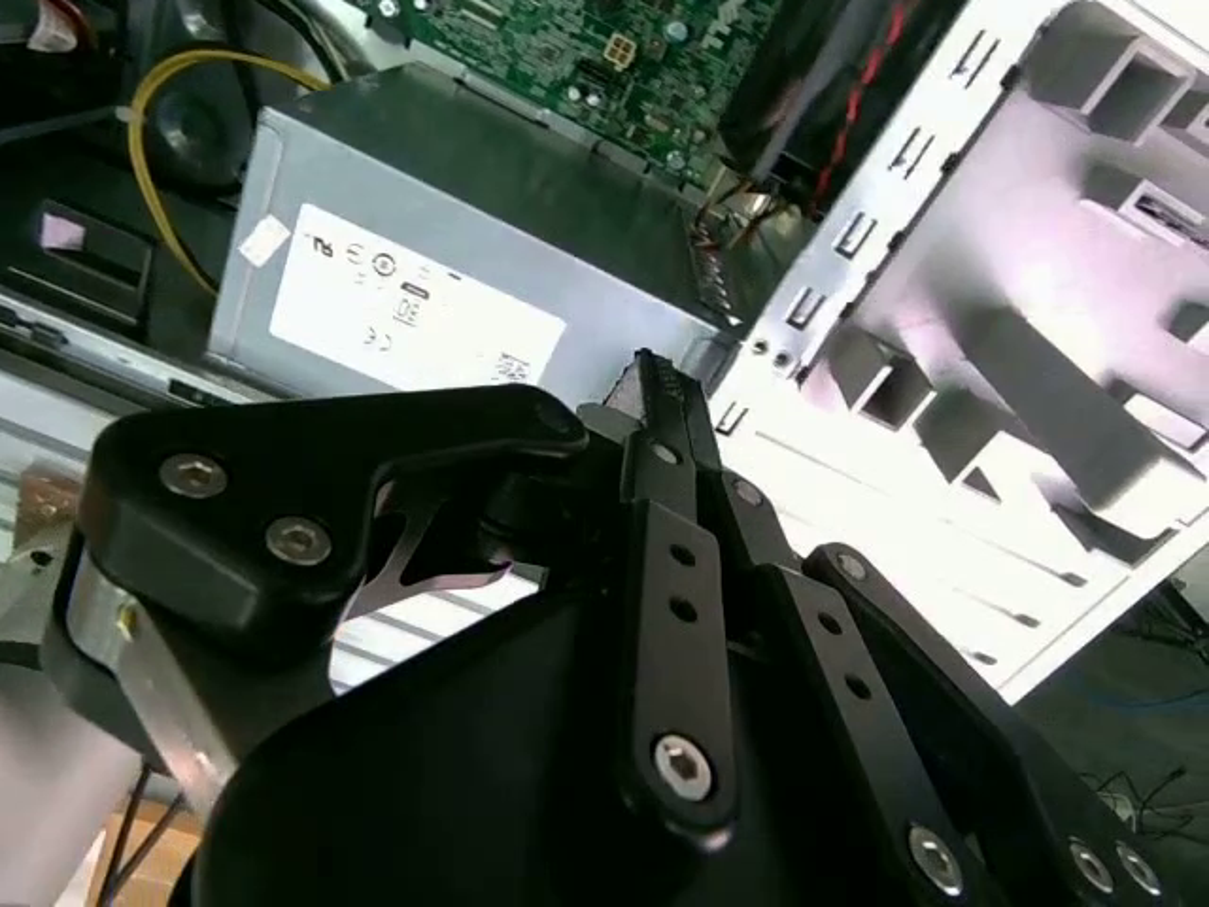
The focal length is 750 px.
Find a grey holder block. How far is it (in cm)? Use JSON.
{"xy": [1136, 482], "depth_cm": 25.0}
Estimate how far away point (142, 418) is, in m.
0.079
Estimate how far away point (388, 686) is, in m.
0.068
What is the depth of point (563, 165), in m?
0.288
